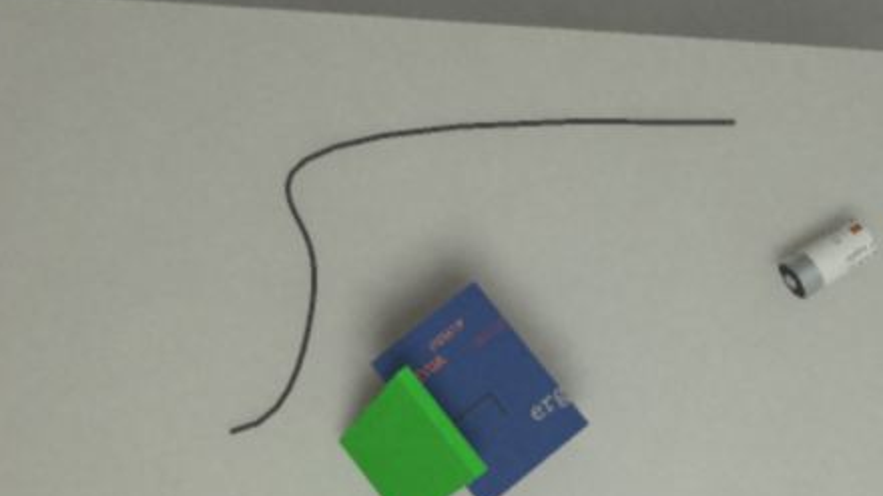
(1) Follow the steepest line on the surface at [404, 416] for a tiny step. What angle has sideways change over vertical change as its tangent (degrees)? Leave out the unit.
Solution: 26
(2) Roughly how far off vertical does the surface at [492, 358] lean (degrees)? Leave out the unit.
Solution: 90
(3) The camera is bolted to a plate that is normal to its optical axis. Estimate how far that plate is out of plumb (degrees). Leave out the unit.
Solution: 79
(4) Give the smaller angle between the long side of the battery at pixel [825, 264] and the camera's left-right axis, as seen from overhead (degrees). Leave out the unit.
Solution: 31
